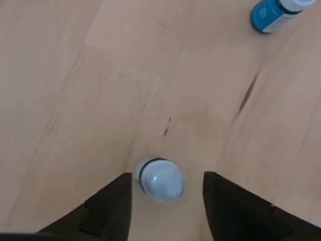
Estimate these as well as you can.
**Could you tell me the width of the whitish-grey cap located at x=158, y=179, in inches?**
Roughly 1in

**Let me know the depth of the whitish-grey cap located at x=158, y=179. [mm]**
Roughly 118mm

